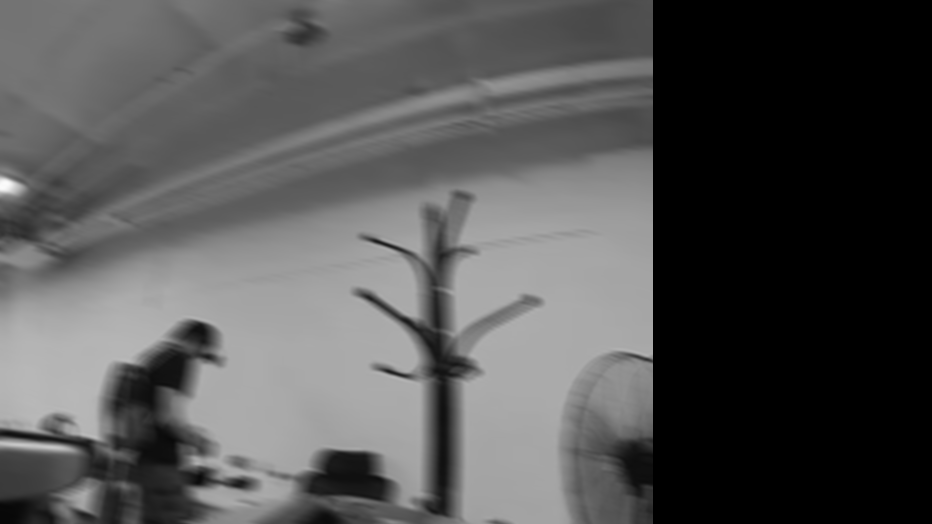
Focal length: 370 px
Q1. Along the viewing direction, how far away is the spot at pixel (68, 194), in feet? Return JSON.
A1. {"answer_ft": 11.1}

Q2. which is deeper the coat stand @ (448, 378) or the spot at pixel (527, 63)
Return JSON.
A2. {"answer": "spot at pixel (527, 63)"}

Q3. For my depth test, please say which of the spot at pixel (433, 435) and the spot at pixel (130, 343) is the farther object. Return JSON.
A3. {"answer": "spot at pixel (130, 343)"}

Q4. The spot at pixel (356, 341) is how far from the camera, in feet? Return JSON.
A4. {"answer_ft": 7.2}

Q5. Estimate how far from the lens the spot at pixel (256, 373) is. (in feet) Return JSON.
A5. {"answer_ft": 7.9}

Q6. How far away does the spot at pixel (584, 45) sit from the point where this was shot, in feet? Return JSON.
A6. {"answer_ft": 6.3}

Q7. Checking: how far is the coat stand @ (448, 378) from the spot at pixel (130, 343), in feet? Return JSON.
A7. {"answer_ft": 10.3}

